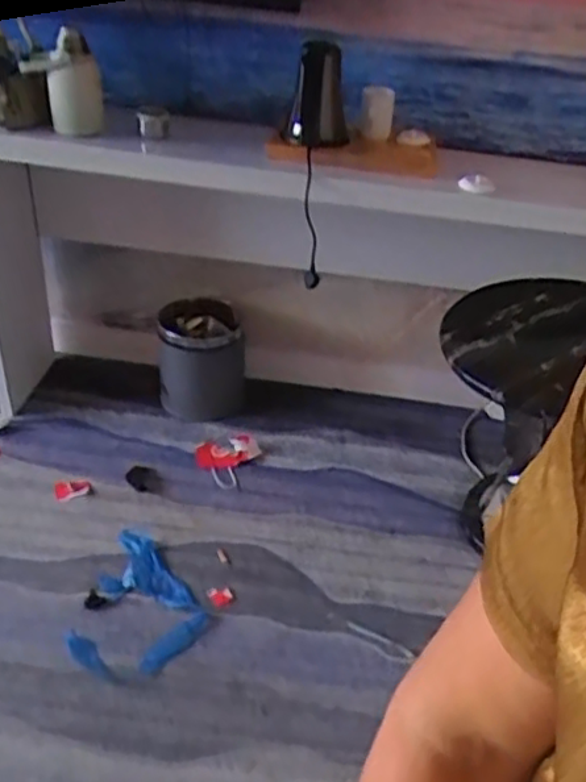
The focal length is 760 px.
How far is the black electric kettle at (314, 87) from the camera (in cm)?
163.0
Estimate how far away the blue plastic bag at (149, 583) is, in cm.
154.3
